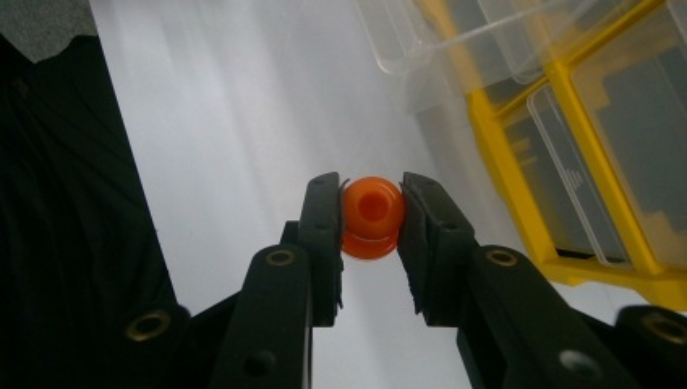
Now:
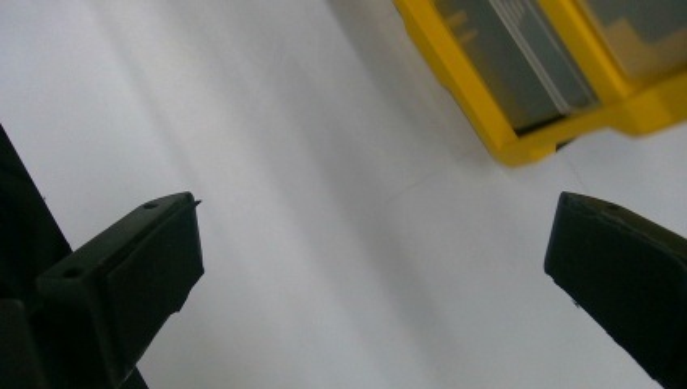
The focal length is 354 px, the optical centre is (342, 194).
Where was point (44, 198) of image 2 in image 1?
[157, 230]
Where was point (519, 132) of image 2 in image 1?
[560, 252]
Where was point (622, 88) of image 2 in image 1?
[652, 267]
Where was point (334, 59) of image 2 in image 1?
[409, 155]
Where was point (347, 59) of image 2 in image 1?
[420, 157]
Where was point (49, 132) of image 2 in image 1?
[170, 177]
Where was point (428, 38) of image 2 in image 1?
[494, 157]
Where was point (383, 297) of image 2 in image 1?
[416, 366]
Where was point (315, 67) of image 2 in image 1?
[392, 159]
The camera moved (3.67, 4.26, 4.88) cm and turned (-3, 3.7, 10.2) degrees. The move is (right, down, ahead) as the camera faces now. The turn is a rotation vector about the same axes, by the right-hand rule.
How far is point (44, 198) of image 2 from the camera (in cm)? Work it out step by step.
In image 1: (157, 230)
Lens distortion: small
Without the rotation = (157, 230) rotated by (3, -3.7, -10.2) degrees = (136, 248)
Parallax in x = 136 - 44 = 92 px
Pixels from centre = 136 - 342 = -206 px
Depth = (focal length · move right - pixels from centre · move ahead) / parallax = (354 · 3.67 - (-206) · 4.88) / 92 = (1299.18 - (-1005.28)) / 92 = 2304.46 / 92 = 25.0 cm
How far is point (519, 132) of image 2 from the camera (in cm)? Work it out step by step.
In image 1: (560, 252)
Lens distortion: small
Without the rotation = (560, 252) rotated by (3, -3.7, -10.2) degrees = (534, 196)
Parallax in y = 196 - 132 = 64 px
Pixels from centre = 196 - 194 = 2 px
Depth = (focal length · move down - pixels from centre · move ahead) / parallax = (354 · 4.26 - 2 · 4.88) / 64 = (1508.04 - 9.76) / 64 = 1498.28 / 64 = 23.4 cm
